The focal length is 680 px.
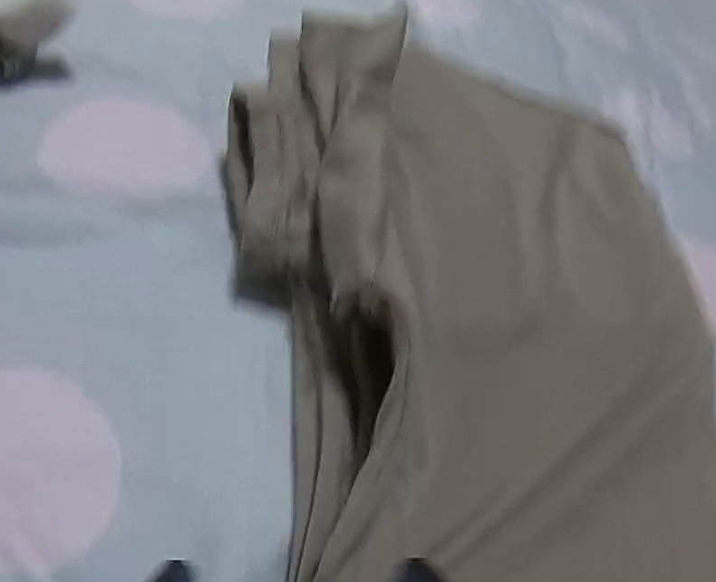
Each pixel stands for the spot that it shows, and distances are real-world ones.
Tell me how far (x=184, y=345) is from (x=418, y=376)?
0.273 ft

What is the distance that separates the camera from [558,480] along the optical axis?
233 millimetres

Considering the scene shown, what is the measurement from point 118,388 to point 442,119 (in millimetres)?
201

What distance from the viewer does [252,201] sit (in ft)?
0.83

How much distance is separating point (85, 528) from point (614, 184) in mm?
308

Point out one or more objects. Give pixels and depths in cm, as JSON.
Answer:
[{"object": "brown garment", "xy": [524, 308], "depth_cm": 27.8}, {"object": "pale blue bed sheet", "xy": [80, 281], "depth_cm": 22.9}]

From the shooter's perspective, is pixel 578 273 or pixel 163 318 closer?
pixel 163 318

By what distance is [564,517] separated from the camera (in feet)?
0.73

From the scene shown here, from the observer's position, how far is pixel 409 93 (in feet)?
1.06

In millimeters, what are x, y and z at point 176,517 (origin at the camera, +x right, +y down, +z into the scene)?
(-54, 67, 189)

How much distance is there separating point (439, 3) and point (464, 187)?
0.21 metres

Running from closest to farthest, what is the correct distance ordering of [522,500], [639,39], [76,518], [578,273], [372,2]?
[76,518] → [522,500] → [578,273] → [372,2] → [639,39]

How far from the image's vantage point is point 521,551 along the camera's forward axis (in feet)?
0.69

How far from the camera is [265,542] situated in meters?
0.19

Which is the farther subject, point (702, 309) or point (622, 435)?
point (702, 309)

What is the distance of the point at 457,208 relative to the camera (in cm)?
29.5

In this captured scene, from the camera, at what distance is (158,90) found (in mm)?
303

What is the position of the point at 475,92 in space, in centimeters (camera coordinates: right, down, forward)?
(6.3, -10.8, 34.8)
